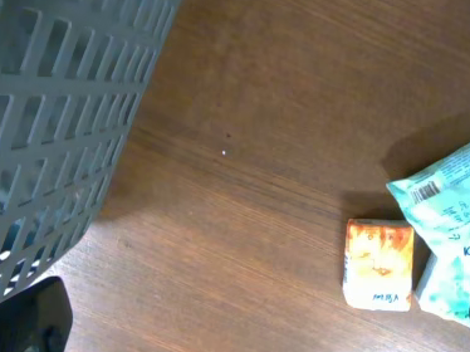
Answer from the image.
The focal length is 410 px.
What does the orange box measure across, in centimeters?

5.6 centimeters

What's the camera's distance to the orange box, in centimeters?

34.3 centimeters

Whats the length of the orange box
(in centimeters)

7.8 centimeters

